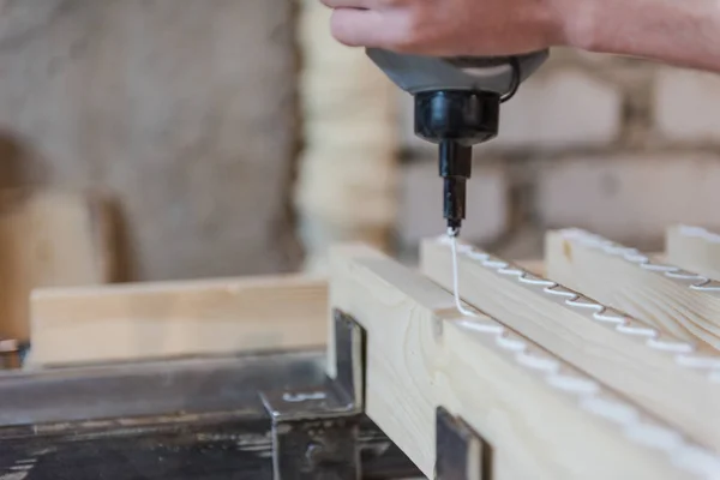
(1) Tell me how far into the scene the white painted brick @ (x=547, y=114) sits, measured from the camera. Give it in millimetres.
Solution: 1415 millimetres.
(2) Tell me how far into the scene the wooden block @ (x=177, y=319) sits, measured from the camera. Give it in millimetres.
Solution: 1054 millimetres.
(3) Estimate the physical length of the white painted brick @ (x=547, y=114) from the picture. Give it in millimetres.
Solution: 244 millimetres.
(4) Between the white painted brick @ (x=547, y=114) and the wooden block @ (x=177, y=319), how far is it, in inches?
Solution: 21.6 inches.
